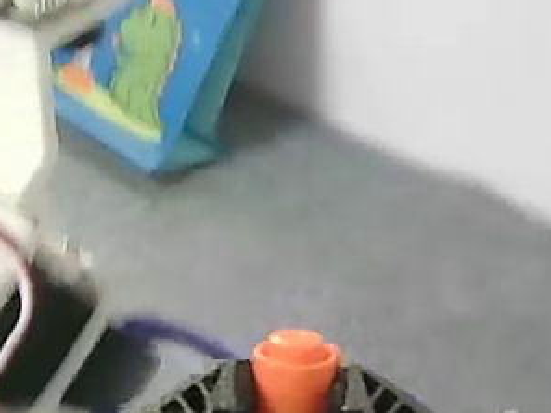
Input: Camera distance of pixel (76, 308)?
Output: Approx. 28.2 centimetres.
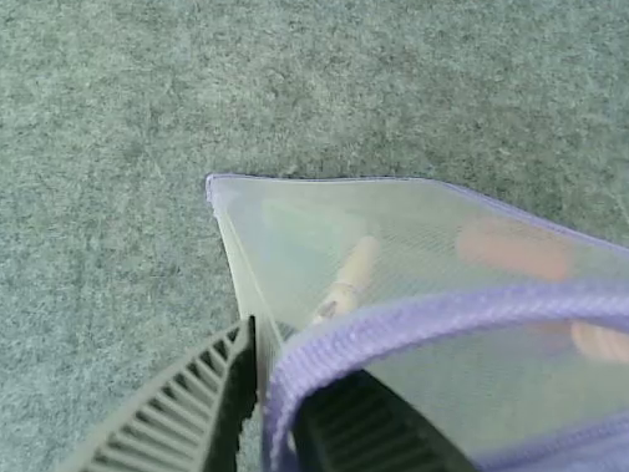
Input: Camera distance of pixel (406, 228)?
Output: Approx. 24.6 centimetres.
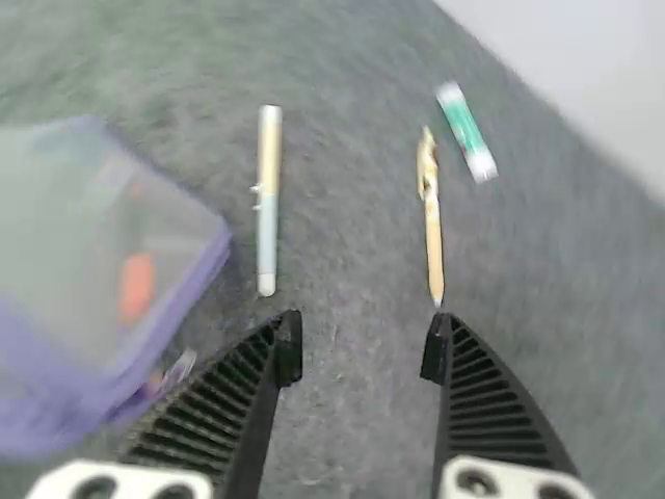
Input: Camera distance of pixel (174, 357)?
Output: Approx. 31.6 centimetres.
